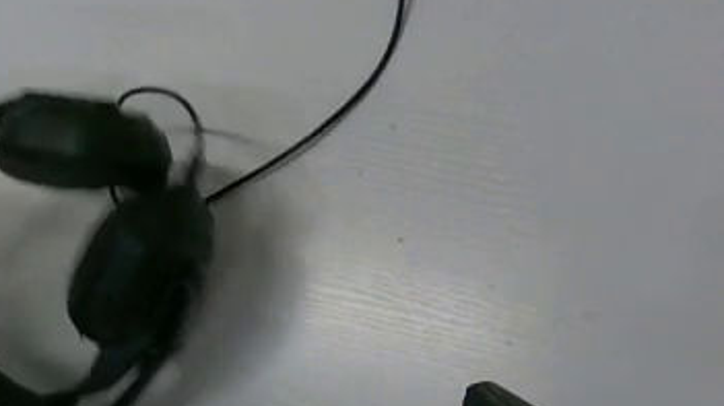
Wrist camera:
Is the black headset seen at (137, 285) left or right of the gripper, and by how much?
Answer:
Left: 5.3 centimeters
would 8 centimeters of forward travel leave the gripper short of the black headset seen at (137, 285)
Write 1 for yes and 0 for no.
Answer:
1
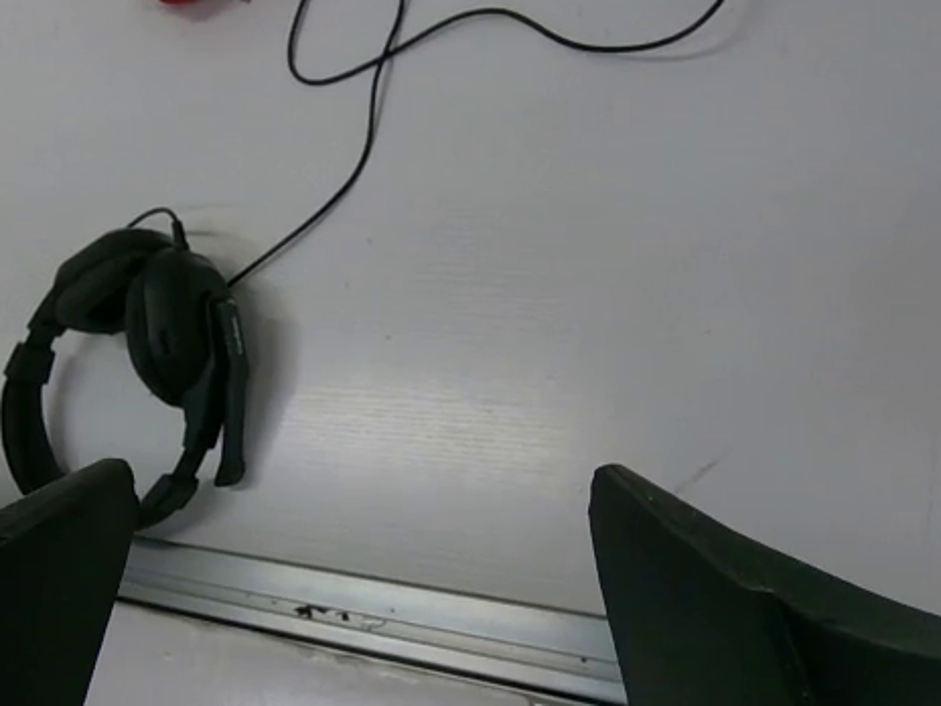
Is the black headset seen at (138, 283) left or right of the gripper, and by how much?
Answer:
Left: 14.0 centimeters
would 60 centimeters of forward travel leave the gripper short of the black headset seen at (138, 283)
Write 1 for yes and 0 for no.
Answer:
0
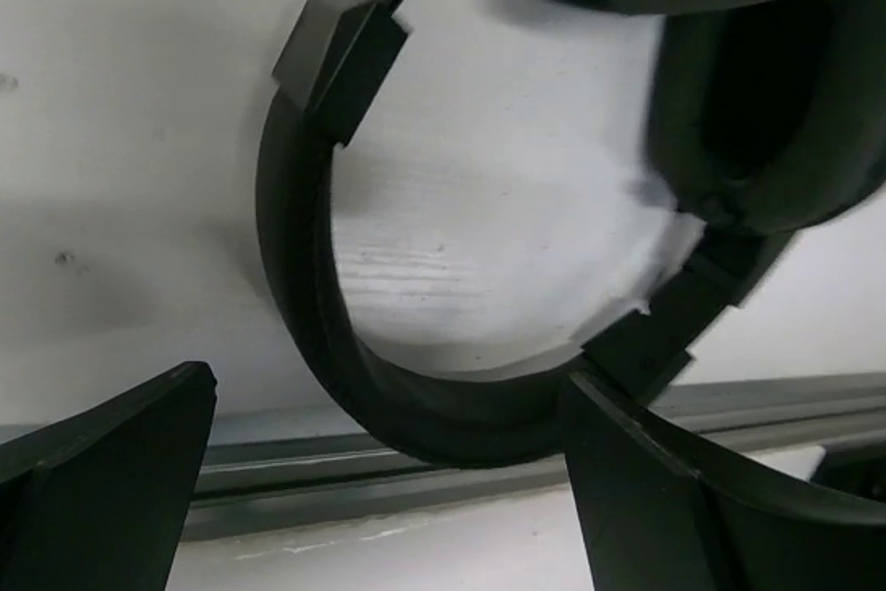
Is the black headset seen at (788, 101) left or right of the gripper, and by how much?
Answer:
Right: 10.8 centimeters
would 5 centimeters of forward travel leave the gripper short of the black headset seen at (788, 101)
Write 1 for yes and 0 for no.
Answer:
1
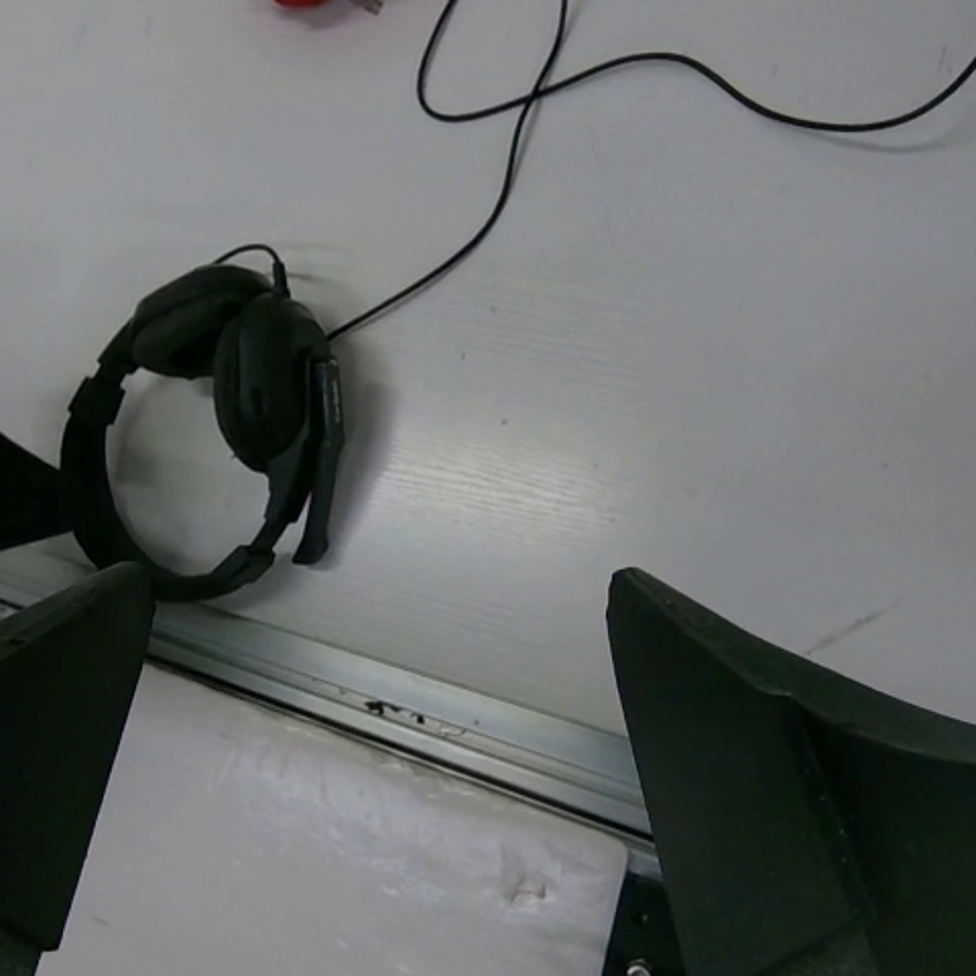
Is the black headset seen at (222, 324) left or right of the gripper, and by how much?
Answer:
Left: 9.3 centimeters
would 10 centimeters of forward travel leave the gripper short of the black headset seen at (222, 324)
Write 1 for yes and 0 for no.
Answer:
1
